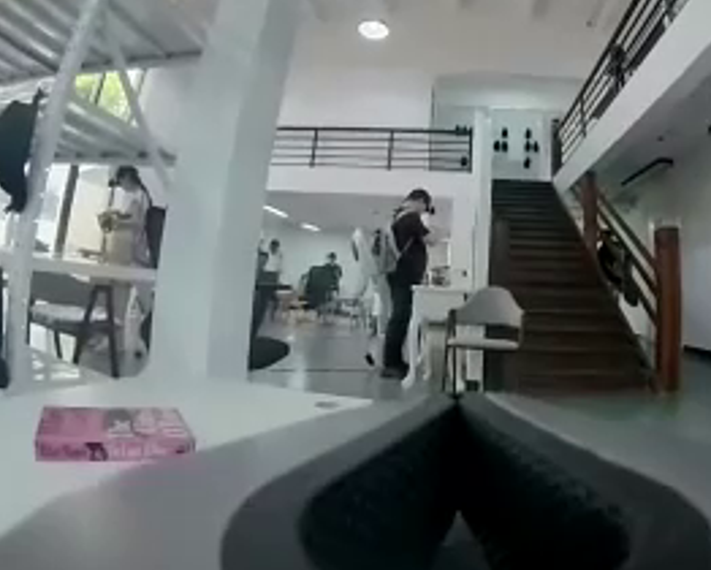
Comparing point <251, 297> and point <104, 416>, the smaller distance from the camera belongs to point <104, 416>.
Comparing how far point <242, 85> and point <392, 278> are from the camera, the farther is point <392, 278>.
Comparing how far point <641, 403> and point <397, 248> are from the camera, the farther is point <397, 248>.
The camera is separated from point <400, 356> by 352 cm.
